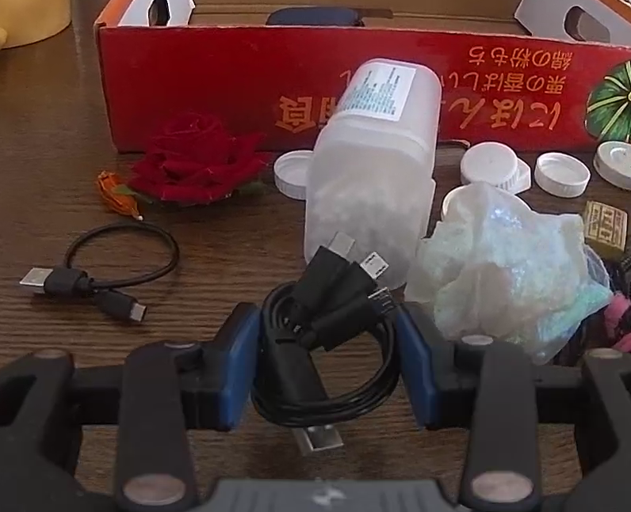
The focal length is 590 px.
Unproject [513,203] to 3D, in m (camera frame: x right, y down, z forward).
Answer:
(0.063, -0.016, 0.181)

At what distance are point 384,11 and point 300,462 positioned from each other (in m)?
0.401

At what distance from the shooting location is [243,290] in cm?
23.0

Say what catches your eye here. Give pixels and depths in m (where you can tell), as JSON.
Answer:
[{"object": "shallow red cardboard box", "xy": [228, 76], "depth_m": 0.266}, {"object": "frosted plastic jar", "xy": [372, 157], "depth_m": 0.194}, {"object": "short looped cable", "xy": [96, 275]}, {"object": "coiled black cable", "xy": [326, 354]}, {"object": "crumpled iridescent wrapper", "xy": [507, 275], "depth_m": 0.163}]

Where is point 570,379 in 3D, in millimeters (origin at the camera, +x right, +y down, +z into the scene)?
(44, 23, 96)

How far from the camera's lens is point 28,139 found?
303mm

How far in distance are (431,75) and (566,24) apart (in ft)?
0.787

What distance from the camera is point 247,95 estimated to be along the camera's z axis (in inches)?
10.80

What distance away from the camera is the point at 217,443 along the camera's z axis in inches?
7.06

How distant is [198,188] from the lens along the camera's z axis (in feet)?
0.795

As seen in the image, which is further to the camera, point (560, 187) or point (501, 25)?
point (501, 25)

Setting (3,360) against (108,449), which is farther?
(3,360)

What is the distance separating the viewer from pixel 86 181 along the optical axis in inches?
10.89

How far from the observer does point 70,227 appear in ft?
0.825

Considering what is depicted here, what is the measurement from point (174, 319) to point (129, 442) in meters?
0.146

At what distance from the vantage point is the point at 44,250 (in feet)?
0.783

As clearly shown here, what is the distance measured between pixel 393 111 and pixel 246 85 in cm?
9.2

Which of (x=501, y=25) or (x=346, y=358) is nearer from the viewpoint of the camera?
(x=346, y=358)
